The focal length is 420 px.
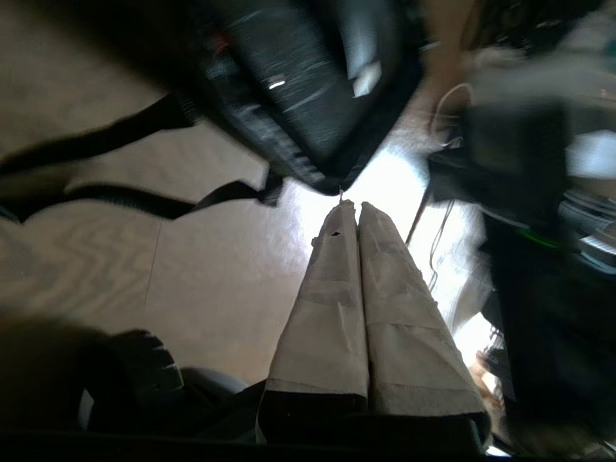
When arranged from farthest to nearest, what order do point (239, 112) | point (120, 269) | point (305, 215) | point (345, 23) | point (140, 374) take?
point (305, 215)
point (120, 269)
point (140, 374)
point (345, 23)
point (239, 112)

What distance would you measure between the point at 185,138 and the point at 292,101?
0.574 ft

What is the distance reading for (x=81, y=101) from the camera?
0.366m

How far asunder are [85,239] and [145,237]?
0.068 meters

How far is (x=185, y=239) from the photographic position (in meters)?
0.526

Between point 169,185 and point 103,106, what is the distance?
116 millimetres

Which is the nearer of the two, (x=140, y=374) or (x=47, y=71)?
(x=47, y=71)

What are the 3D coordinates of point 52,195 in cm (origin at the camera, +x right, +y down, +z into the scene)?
(-23.3, -3.2, 37.9)

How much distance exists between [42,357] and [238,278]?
0.908ft

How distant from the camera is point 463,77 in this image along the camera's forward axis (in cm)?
94.2

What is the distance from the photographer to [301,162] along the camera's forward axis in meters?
0.365

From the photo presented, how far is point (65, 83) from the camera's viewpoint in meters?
0.350

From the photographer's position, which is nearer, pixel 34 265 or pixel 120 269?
pixel 34 265

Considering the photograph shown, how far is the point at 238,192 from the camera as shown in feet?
1.392

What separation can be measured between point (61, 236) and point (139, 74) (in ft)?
0.565

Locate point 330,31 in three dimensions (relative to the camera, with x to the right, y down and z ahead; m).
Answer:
(0.018, -0.162, 0.337)

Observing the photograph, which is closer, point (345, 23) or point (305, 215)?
point (345, 23)

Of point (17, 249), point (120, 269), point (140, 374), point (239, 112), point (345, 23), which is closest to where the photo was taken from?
point (239, 112)

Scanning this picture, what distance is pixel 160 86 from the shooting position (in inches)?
16.26

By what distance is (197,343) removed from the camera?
639mm

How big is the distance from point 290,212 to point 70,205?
341mm

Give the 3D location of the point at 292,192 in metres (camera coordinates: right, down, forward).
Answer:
(-0.024, -0.061, 0.657)

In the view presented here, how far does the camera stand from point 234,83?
0.285 metres
